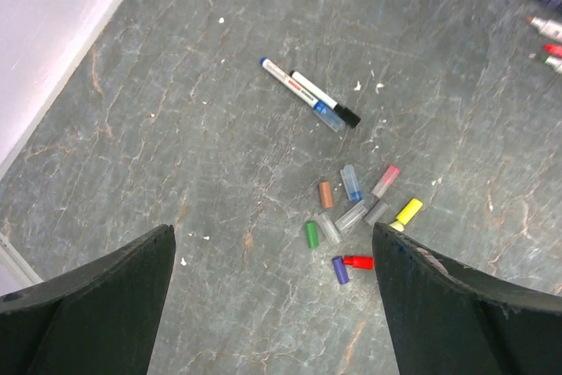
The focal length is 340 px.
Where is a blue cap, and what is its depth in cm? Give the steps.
Pixel: (336, 261)
Opposite edges: (336, 256), (344, 284)
Apparent size = √((344 − 336)² + (284 − 256)²) = 29 px
Physical size ≈ 3.4 cm
Distance from the camera = focal length × physical size / apparent size = 340 × 3.4 / 29 = 39.9 cm
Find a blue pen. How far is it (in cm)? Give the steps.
Pixel: (323, 111)
Opposite edges: (263, 58), (342, 129)
Apparent size = √((342 − 263)² + (129 − 58)²) = 106 px
Physical size ≈ 13.4 cm
Distance from the camera = focal length × physical size / apparent size = 340 × 13.4 / 106 = 43.0 cm
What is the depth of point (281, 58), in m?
0.425
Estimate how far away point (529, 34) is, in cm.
35.9
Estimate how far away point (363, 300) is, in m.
0.394
